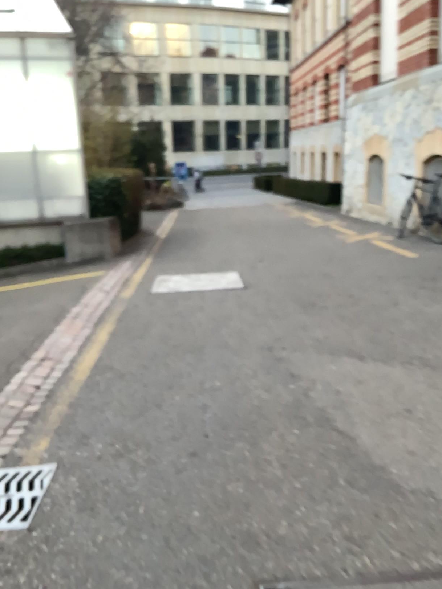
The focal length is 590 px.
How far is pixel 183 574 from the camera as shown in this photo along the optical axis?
2029 mm

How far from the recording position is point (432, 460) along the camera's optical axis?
8.99ft

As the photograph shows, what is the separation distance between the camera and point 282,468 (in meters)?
2.73

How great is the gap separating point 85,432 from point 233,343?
175cm

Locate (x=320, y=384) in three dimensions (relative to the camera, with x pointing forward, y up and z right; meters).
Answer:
(3.76, -0.57, 0.63)

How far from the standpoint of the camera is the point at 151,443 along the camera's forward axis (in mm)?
3043

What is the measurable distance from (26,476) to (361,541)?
1547mm

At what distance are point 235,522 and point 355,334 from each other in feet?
8.75

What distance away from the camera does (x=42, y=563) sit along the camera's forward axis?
2130mm

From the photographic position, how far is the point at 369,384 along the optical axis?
3703mm

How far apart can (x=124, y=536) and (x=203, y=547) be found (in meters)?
0.32

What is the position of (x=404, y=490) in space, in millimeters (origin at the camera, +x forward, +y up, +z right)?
(2516, -833, 780)

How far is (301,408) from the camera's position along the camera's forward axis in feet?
11.1

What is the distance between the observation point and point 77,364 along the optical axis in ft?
14.2

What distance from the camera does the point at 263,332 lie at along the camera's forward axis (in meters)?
4.94

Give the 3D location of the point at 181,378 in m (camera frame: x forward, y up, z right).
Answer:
(3.99, -0.57, -0.27)
